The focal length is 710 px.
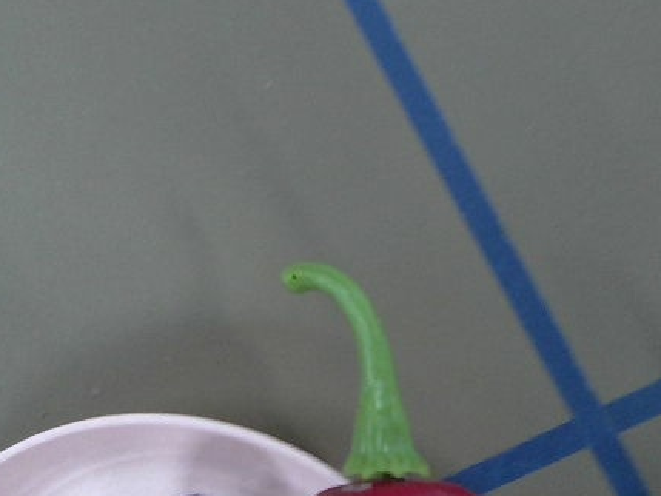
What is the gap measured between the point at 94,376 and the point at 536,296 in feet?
0.493

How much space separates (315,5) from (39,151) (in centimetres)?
10.6

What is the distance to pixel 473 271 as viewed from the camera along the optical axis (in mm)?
227

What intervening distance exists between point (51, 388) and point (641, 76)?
22.0cm

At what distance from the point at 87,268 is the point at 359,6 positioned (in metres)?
0.126

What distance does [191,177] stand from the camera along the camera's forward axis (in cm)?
23.9

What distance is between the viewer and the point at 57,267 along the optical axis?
0.812 feet

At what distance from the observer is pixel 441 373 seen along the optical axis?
230mm

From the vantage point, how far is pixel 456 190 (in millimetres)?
226

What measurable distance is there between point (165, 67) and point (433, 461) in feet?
0.513

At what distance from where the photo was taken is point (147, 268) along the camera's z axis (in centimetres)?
24.3

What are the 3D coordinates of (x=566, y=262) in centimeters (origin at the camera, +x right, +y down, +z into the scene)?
(7.4, 0.5, 22.2)

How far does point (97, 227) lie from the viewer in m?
0.245

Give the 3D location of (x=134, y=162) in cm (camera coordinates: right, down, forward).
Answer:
(-6.5, -2.9, 24.2)

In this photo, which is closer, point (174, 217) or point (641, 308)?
point (641, 308)

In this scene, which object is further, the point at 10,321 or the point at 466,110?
the point at 10,321

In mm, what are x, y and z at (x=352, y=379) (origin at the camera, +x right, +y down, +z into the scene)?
(7, 43, 234)

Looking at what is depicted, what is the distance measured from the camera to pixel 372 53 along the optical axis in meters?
0.228

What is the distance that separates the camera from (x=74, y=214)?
246 millimetres

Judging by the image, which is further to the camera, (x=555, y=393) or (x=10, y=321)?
(x=10, y=321)
